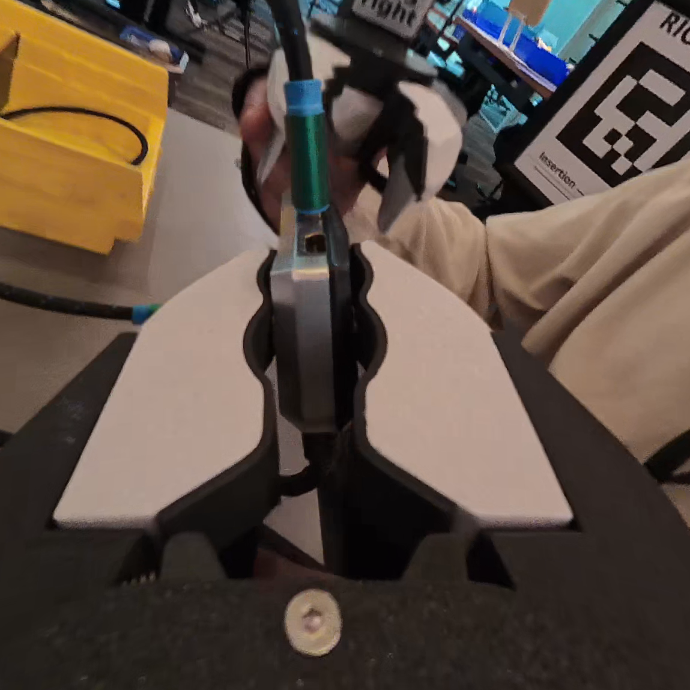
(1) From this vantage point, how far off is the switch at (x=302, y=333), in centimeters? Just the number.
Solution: 10.5
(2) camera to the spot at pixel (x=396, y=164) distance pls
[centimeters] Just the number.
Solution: 22.6
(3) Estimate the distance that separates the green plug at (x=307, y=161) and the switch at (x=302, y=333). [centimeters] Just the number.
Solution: 4.4
